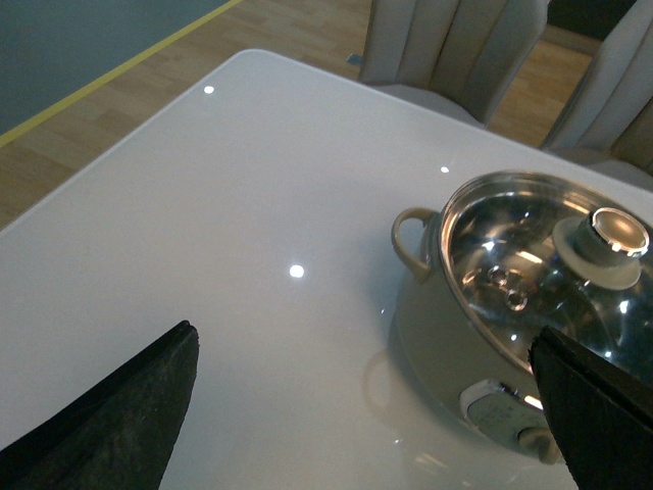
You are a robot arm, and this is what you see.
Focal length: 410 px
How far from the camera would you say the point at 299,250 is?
502 mm.
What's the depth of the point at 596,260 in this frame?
300 mm.
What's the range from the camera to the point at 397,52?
1328 mm.
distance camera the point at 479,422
326 mm.
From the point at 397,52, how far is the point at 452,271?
1207 mm.
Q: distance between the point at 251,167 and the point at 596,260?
439 mm.
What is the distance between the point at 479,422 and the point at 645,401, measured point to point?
285 mm.
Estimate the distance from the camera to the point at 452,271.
330 mm.
